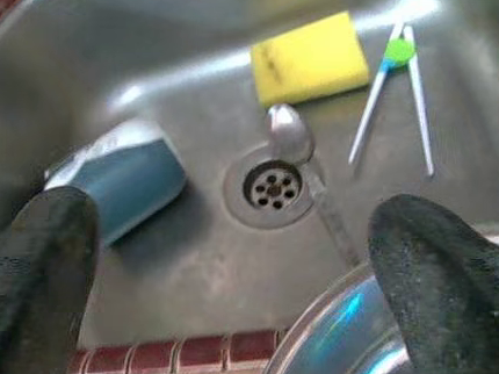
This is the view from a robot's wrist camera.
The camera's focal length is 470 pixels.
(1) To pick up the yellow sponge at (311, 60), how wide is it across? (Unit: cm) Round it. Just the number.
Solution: 9
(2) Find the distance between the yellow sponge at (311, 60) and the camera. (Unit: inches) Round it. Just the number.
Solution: 16
